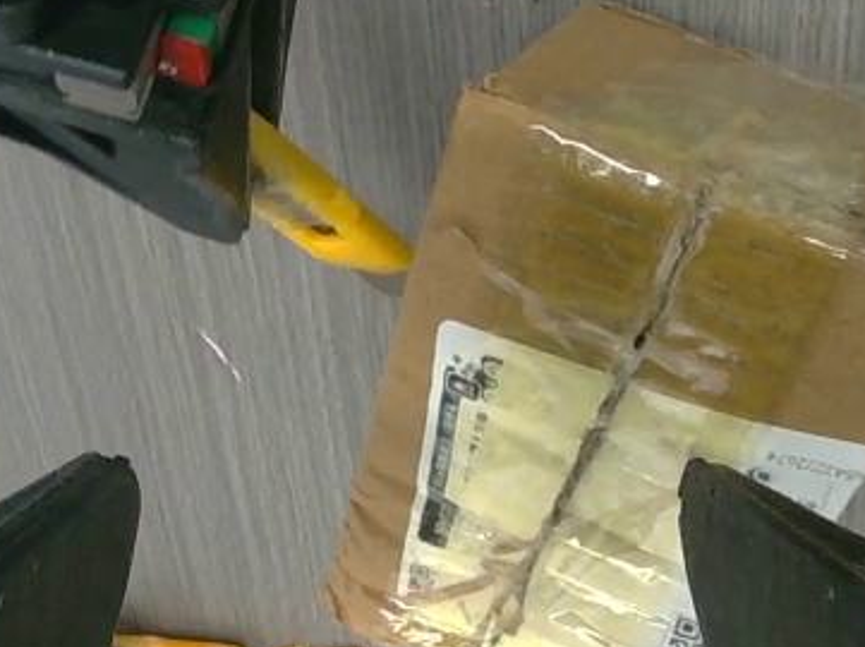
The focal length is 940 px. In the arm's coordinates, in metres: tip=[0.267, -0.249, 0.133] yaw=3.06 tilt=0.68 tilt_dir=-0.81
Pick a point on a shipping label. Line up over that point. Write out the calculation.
Shipping label: pixel (559, 499)
Where the gripper would land: (460, 428)
Gap right in the image ≈ 0.017 m
Gap up in the image ≈ -0.012 m
Image right, in the arm's axes = (cos(yaw), sin(yaw)) = (cos(3.06), sin(3.06)) = (-0.997, 0.082)
Image up, in the arm's axes = (-sin(yaw), cos(yaw)) = (-0.082, -0.997)
Move = gap right × image right + gap up × image up = 0.017 × (-0.997, 0.082) + (-0.012) × (-0.082, -0.997) = (-0.016, 0.013) m
Target = tip + move = (0.267, -0.249) + (-0.016, 0.013) = (0.251, -0.236) m
Length of the move = √((-0.016)² + 0.013²) = 0.021 m
Lined up before moving (within 0.02 m)? 0.021 ≥ 0.02, so no
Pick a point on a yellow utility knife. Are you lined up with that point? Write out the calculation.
Yellow utility knife: pixel (319, 212)
Where the gripper would land: (460, 428)
Gap right in the image ≈ -0.048 m
Gap up in the image ≈ 0.024 m
Image right, in the arm's axes = (cos(yaw), sin(yaw)) = (cos(3.06), sin(3.06)) = (-0.997, 0.082)
Image up, in the arm's axes = (-sin(yaw), cos(yaw)) = (-0.082, -0.997)
Move = gap right × image right + gap up × image up = -0.048 × (-0.997, 0.082) + 0.024 × (-0.082, -0.997) = (0.046, -0.028) m
Target = tip + move = (0.267, -0.249) + (0.046, -0.028) = (0.313, -0.277) m
Length of the move = √(0.046² + (-0.028)²) = 0.054 m
Lined up (within 0.02 m)? 0.054 ≥ 0.02, so no
